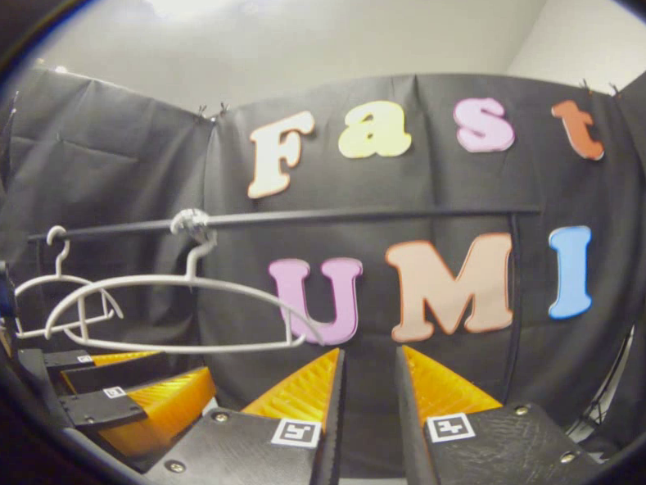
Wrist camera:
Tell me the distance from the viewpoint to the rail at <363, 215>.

Its depth is about 32.2 centimeters.

